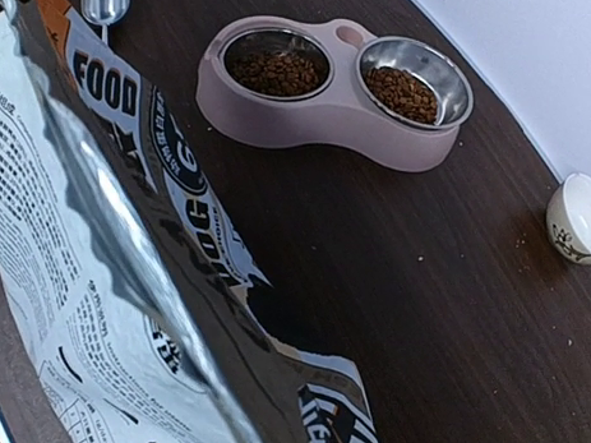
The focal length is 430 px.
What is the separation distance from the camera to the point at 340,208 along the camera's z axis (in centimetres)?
42.5

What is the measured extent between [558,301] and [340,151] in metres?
0.32

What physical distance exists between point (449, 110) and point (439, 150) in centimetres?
5.9

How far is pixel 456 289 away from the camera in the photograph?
0.42 m

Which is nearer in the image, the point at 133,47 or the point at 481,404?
the point at 481,404

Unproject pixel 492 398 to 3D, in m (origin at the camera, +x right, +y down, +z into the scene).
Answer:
(0.197, 0.177, 0.378)

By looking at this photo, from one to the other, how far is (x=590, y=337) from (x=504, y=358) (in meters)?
0.15

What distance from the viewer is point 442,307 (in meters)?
0.41

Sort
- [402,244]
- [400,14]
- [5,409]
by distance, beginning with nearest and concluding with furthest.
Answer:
[5,409], [402,244], [400,14]

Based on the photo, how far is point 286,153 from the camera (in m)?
0.44

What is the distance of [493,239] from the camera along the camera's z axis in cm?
45.7

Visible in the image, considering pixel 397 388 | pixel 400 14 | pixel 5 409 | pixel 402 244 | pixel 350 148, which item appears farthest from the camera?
pixel 400 14

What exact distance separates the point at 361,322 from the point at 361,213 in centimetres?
11.0

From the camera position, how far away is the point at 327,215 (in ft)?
1.37

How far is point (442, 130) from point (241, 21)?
0.24 meters

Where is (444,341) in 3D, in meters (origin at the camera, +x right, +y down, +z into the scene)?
(0.145, 0.116, 0.392)

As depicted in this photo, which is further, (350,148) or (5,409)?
(350,148)

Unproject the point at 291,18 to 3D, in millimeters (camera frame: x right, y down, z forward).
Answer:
(-6, -268, 530)

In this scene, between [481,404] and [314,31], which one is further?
[314,31]

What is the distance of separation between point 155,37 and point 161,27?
0.02 m

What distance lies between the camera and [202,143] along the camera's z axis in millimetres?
420

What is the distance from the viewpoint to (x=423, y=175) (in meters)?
0.47

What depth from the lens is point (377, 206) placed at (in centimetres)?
43.6
